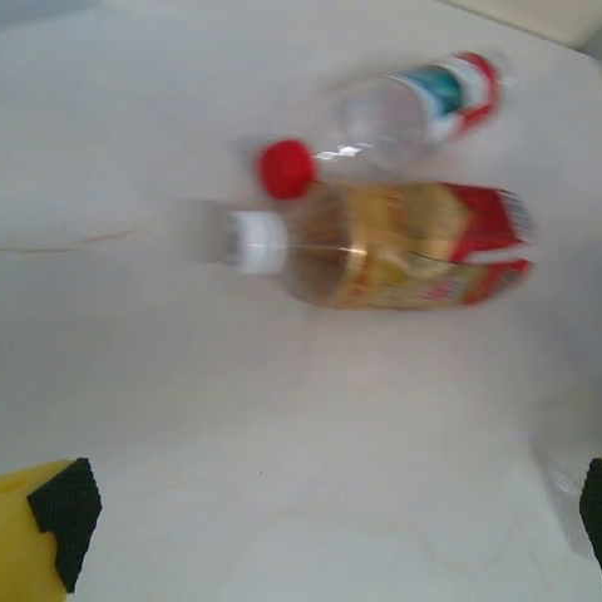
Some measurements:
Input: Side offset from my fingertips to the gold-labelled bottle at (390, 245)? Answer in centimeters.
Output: right: 2.8 cm
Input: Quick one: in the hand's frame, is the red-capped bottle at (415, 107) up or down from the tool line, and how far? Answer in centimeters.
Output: up: 4.8 cm
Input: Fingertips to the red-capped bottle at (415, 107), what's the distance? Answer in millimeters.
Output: 260 mm
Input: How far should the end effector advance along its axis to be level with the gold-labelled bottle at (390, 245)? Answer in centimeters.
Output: 16.1 cm
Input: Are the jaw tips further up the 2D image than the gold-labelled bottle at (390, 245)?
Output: no
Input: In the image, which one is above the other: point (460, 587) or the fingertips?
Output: the fingertips
